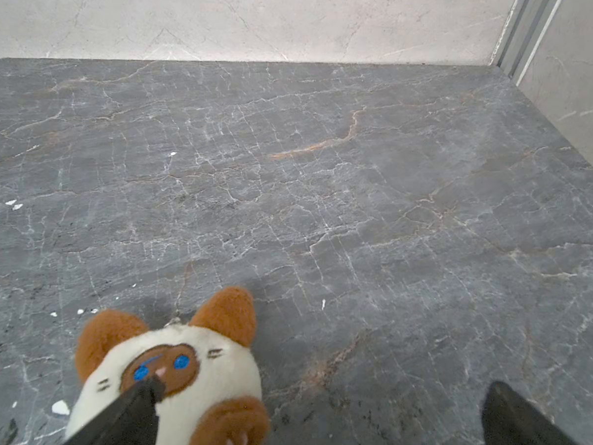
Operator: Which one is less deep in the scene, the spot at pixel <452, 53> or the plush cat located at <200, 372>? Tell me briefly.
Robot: The plush cat located at <200, 372>, it seems.
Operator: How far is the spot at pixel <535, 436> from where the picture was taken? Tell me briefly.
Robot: Looks like 2.7 inches.
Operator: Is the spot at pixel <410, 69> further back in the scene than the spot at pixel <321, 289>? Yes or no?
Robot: yes
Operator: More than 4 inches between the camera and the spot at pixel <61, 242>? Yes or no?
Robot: yes
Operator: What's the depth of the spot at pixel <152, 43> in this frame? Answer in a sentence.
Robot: I'd say 16.2 inches.
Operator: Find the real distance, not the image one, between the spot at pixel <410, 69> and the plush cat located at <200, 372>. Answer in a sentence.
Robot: I get 15.2 inches.
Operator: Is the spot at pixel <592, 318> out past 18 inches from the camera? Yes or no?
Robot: no
